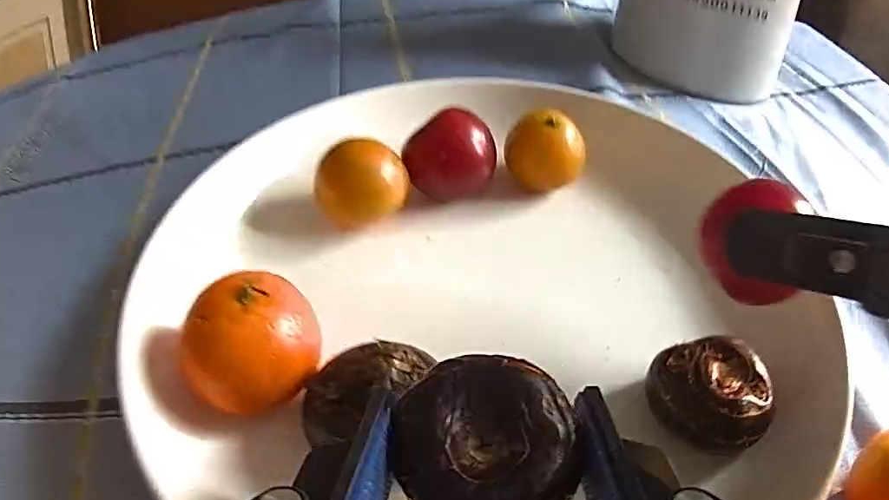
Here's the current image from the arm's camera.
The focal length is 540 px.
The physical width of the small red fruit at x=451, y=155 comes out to 4 cm.
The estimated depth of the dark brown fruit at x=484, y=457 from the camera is 10 cm.
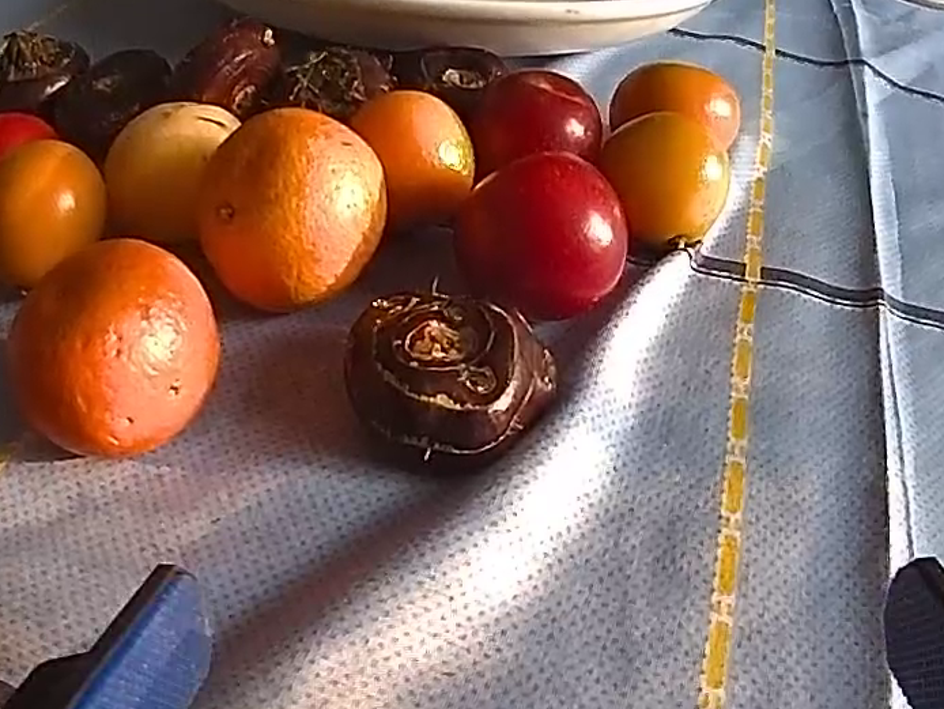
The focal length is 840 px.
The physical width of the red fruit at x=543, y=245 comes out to 4 cm.
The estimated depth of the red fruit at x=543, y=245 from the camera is 19 cm.
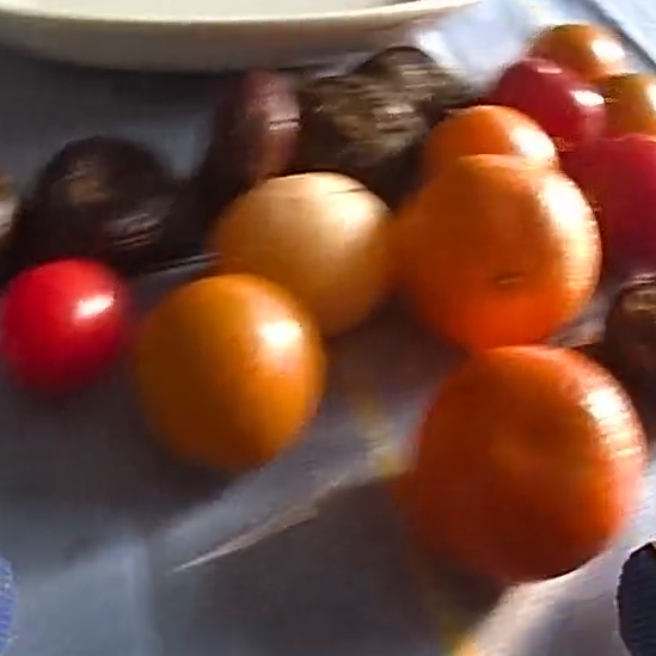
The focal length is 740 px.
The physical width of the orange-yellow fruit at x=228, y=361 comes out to 4 cm.
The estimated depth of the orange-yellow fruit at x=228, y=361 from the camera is 13 cm.
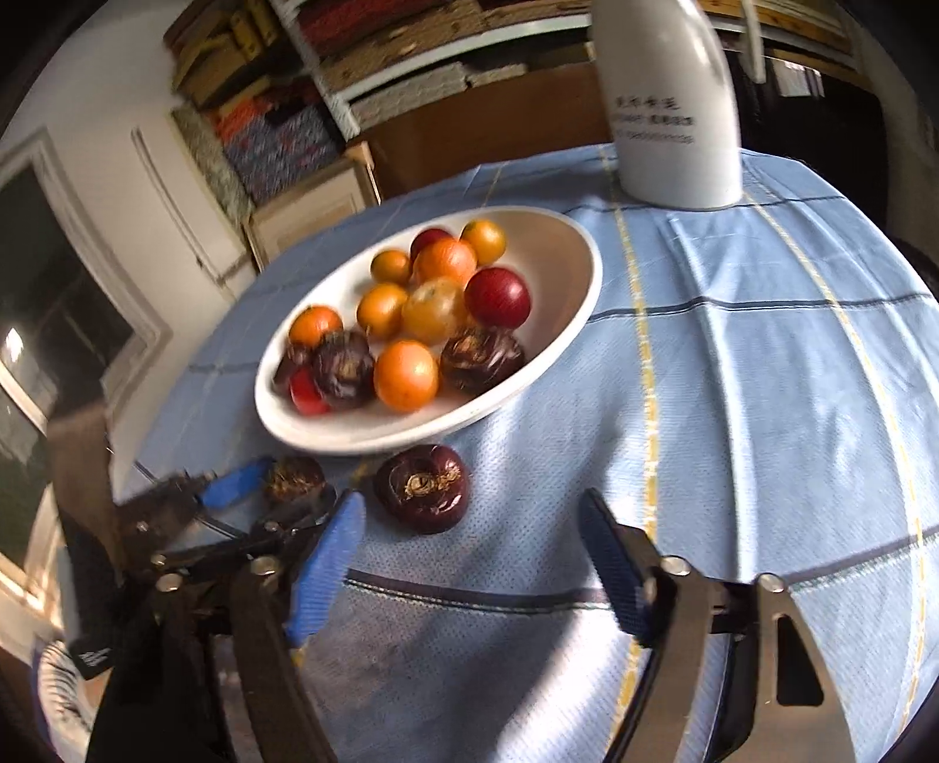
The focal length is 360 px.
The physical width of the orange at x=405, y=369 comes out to 3 cm.
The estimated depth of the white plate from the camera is 24 cm.
